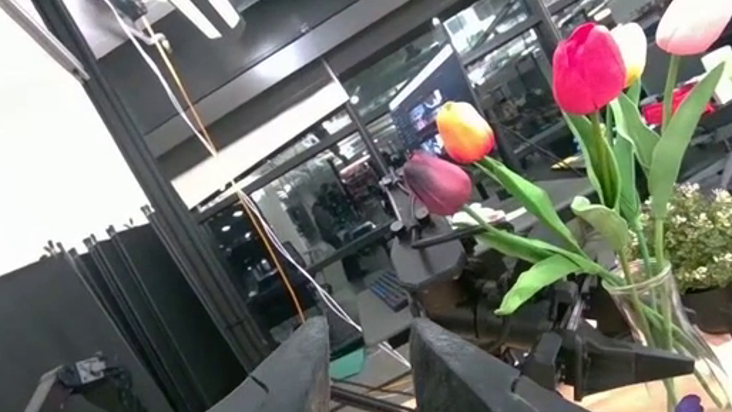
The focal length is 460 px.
Trimming the image upward from its lower edge, which of the leaf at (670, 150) or the vase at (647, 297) is the last to be trimmed off?
1: the leaf 2: the vase
=> 1
On which side should I place a label so it stays clear of the vase, left or right?
1: right 2: left
=> 2
If the robot collected items in top-down order as shown in the photo, which of the leaf or the vase would be collected earlier?
1: the leaf 2: the vase
=> 1
Were the photo reflected across its horizontal midline, where would the vase end up, left or right?
1: right 2: left
=> 1
